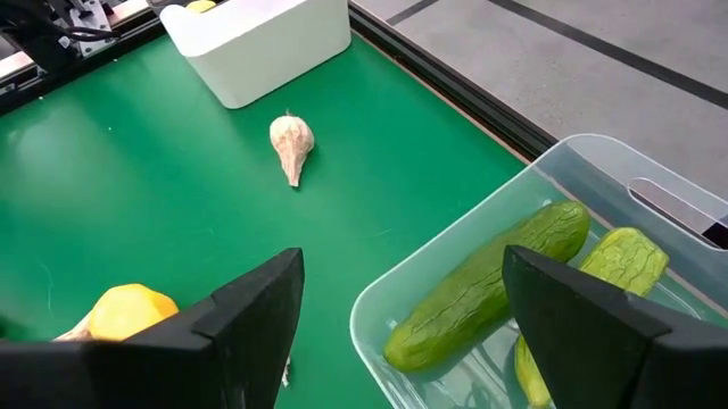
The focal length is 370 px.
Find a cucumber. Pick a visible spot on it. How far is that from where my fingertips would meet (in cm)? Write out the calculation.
Where the fingertips would meet: at (398, 265), depth ≈ 10.9 cm
Cucumber: at (463, 307), depth ≈ 22.1 cm
Ahead = object depth − fingertip depth = 22.1 − 10.9 = 11.2 cm
Right of the fingertips ≈ 5.0 cm
Down from the fingertips ≈ 4.4 cm
Straight-line distance = √(ahead² + right² + down²) = √(11.2² + 5.0² + 4.4²) = 13.0 cm
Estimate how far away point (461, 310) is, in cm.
22.0
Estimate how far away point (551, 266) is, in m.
0.09
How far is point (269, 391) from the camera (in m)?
0.08
